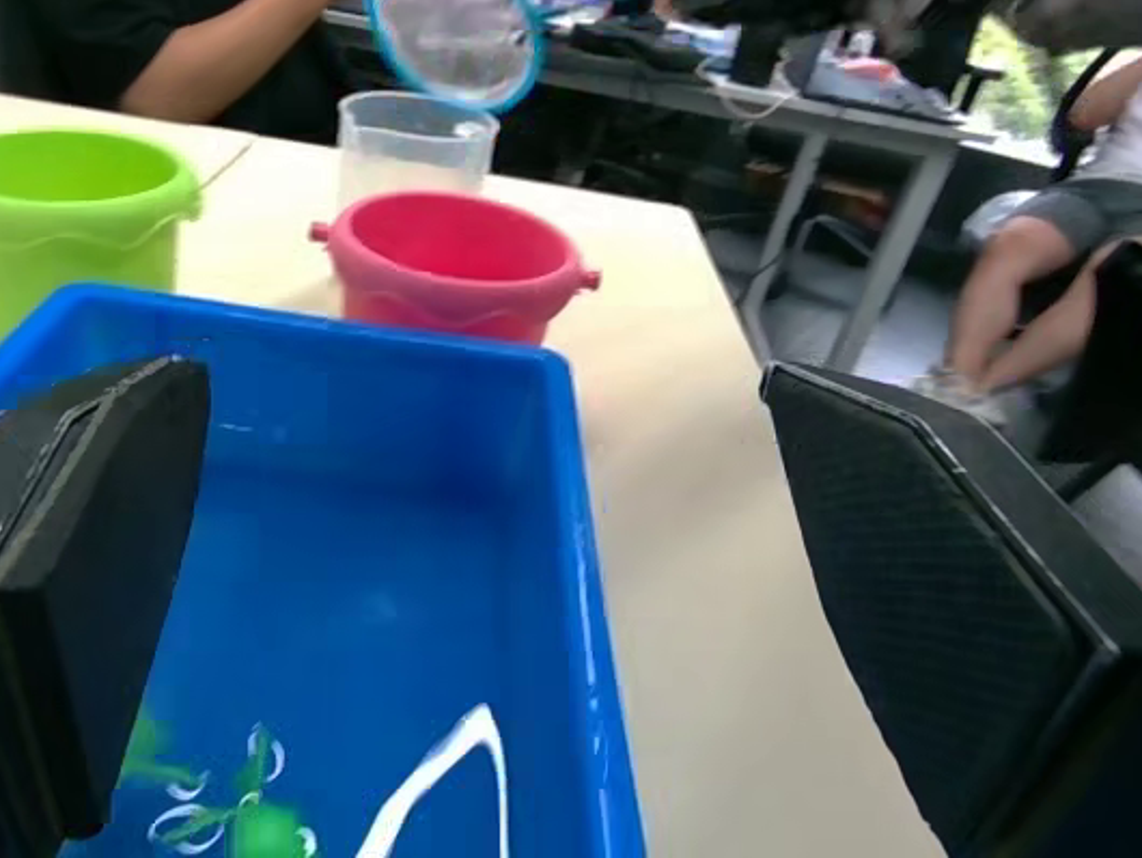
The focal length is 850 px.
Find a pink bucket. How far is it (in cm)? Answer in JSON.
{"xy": [414, 285], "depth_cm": 33.7}
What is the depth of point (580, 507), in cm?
25.2
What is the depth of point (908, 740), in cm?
7.3
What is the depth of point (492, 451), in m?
0.34
